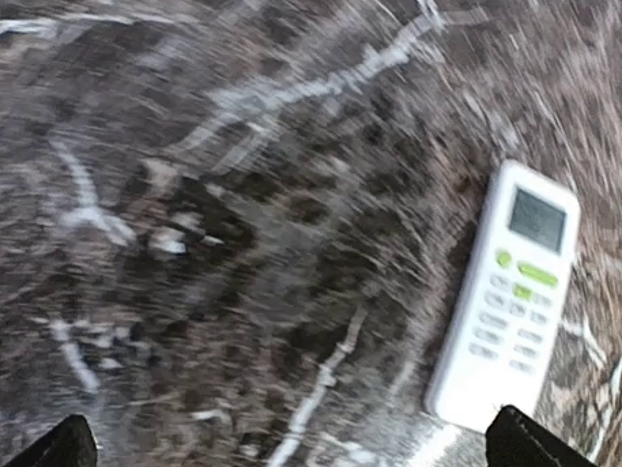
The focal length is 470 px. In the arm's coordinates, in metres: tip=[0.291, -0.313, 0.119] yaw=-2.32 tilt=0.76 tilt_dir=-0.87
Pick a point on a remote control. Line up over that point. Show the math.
Remote control: pixel (498, 347)
Going straight down, the gripper lands at: (263, 398)
Error right in the picture ≈ 0.111 m
Error up in the picture ≈ 0.017 m
Picture right, in the arm's axes = (cos(yaw), sin(yaw)) = (cos(-2.32), sin(-2.32)) = (-0.681, -0.732)
Picture up, in the arm's axes = (-sin(yaw), cos(yaw)) = (0.732, -0.681)
Move = error right * picture right + error up * picture up = 0.111 * (-0.681, -0.732) + 0.017 * (0.732, -0.681) = (-0.063, -0.093) m
Target = tip + move = (0.291, -0.313) + (-0.063, -0.093) = (0.228, -0.406) m
Distance to move = sqrt((-0.063)^2 + (-0.093)^2) = 0.112 m
Lined up before the move (within 0.02 m)? 0.112 >= 0.02, so no
